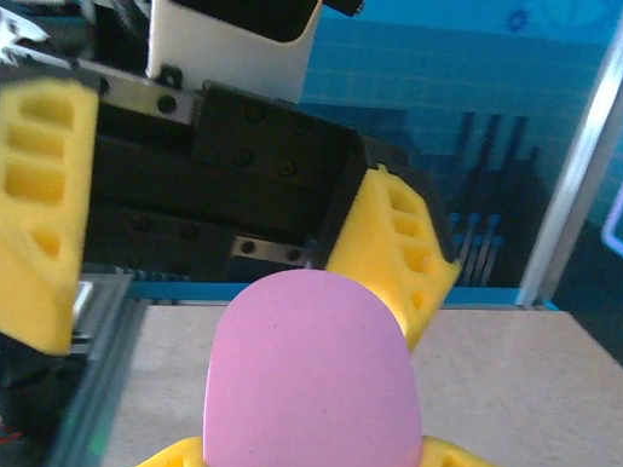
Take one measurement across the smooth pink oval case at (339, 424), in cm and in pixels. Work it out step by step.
Actual size: about 3.9 cm
Edges: (203, 424), (421, 424)
Apparent size = 421 - 203 = 218 px
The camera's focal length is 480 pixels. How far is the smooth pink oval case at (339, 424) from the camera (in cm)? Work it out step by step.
Depth = focal length * actual size / apparent size = 480 * 3.9 / 218 = 8.6 cm
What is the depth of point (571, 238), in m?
0.81
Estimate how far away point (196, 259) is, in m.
0.17
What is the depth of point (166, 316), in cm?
70.6
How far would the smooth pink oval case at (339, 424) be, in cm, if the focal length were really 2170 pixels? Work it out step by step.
Depth = focal length * actual size / apparent size = 2170 * 3.9 / 218 = 38.8 cm
